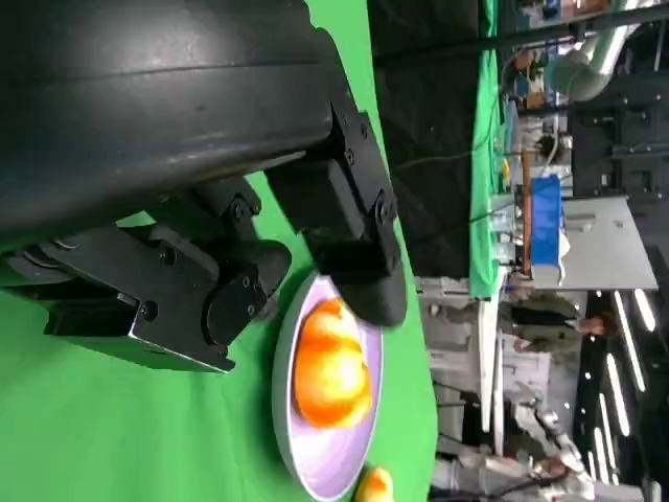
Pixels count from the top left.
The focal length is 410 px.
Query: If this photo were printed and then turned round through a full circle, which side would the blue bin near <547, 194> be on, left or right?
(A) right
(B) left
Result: A
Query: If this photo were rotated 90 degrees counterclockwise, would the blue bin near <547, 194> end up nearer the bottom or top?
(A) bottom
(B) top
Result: B
